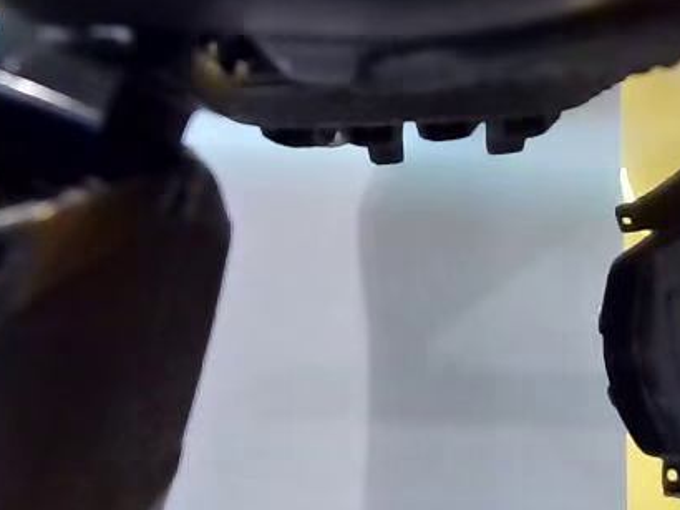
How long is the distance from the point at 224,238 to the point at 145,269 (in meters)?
0.018

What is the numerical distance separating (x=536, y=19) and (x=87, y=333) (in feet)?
0.180

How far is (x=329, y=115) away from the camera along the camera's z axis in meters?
0.078

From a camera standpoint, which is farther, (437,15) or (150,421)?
(150,421)

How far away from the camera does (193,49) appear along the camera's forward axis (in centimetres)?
5.5

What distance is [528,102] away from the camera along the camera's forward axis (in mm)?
71

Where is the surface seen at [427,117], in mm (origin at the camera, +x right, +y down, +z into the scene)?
(14, -22, 80)

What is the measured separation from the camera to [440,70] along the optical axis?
60 mm

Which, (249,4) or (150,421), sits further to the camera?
(150,421)

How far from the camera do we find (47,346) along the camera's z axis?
4.8 centimetres

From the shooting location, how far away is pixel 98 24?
0.051 metres

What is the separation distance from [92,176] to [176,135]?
14mm

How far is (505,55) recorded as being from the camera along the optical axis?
55 millimetres

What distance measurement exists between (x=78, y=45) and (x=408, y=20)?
3.4 cm

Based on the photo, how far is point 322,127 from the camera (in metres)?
0.088

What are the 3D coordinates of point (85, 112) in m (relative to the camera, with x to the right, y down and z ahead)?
(-0.026, -0.015, 0.052)

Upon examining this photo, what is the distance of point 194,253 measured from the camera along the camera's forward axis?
0.220 feet

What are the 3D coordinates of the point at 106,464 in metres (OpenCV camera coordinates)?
(-0.028, 0.025, 0.063)
